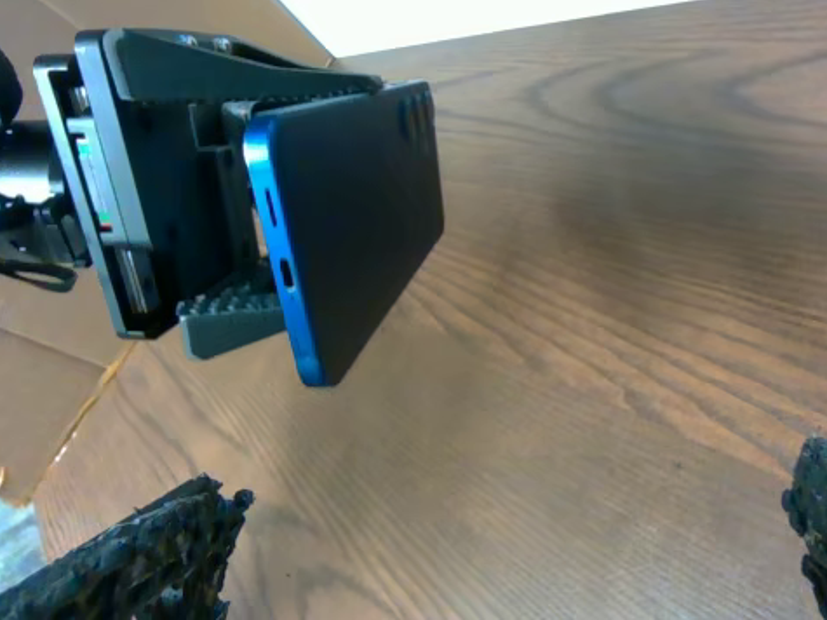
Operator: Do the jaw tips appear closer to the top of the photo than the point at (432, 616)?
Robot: Yes.
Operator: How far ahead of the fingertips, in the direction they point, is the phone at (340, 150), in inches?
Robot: Still 3.7 inches.
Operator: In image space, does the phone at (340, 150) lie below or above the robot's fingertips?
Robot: In the shot, the phone at (340, 150) is above the robot's fingertips.
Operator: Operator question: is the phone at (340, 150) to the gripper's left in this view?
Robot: yes
